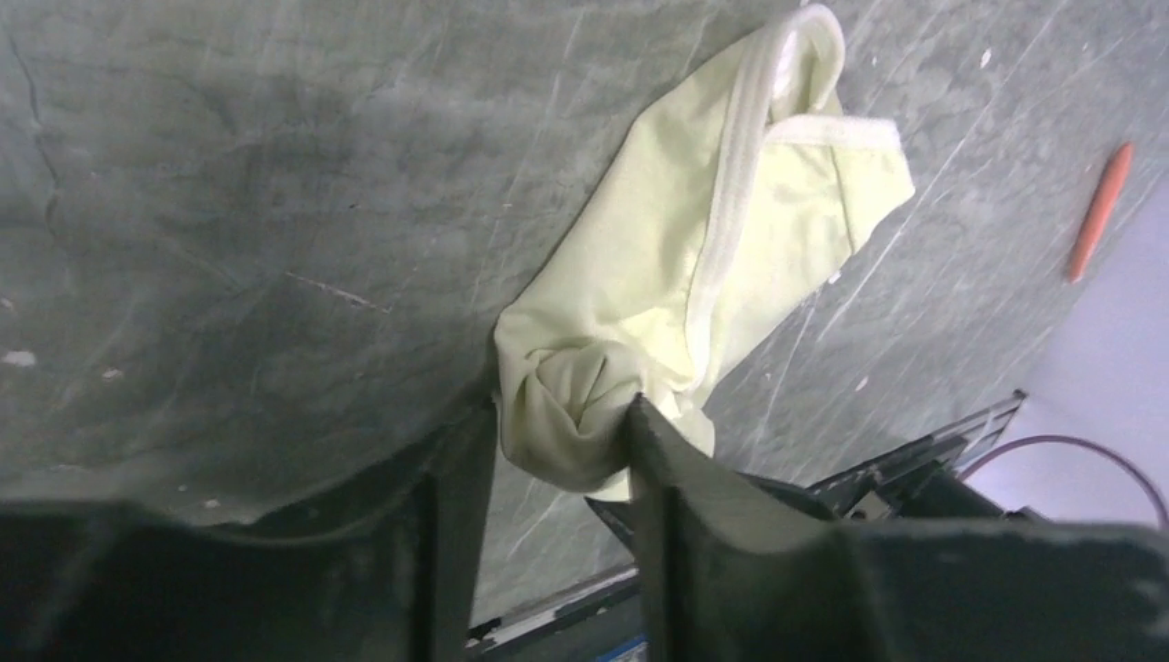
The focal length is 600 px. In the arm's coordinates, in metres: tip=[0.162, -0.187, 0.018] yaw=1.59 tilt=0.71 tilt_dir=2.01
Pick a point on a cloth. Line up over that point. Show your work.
Cloth: pixel (753, 185)
Where the gripper would land: (558, 404)
Error right in the image ≈ 0.059 m
Error up in the image ≈ 0.045 m
Image right, in the arm's axes = (cos(yaw), sin(yaw)) = (cos(1.59), sin(1.59)) = (-0.019, 1.000)
Image up, in the arm's axes = (-sin(yaw), cos(yaw)) = (-1.000, -0.019)
Move = error right × image right + error up × image up = 0.059 × (-0.019, 1.000) + 0.045 × (-1.000, -0.019) = (-0.046, 0.058) m
Goal = tip + move = (0.162, -0.187) + (-0.046, 0.058) = (0.116, -0.129) m
Length of the move = √((-0.046)² + 0.058²) = 0.074 m
Lined up already (within 0.02 m)? 0.074 ≥ 0.02, so no
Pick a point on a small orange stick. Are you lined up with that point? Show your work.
Small orange stick: pixel (1114, 175)
Where the gripper would land: (558, 404)
Error right in the image ≈ 0.445 m
Error up in the image ≈ -0.038 m, after correcting for the viewing angle (in raw pixels, the point is above the landing spot)
Image right, in the arm's axes = (cos(yaw), sin(yaw)) = (cos(1.59), sin(1.59)) = (-0.019, 1.000)
Image up, in the arm's axes = (-sin(yaw), cos(yaw)) = (-1.000, -0.019)
Move = error right × image right + error up × image up = 0.445 × (-0.019, 1.000) + (-0.038) × (-1.000, -0.019) = (0.030, 0.446) m
Goal = tip + move = (0.162, -0.187) + (0.030, 0.446) = (0.192, 0.259) m
Length of the move = √(0.030² + 0.446²) = 0.447 m
Lined up (within 0.02 m)? 0.447 ≥ 0.02, so no
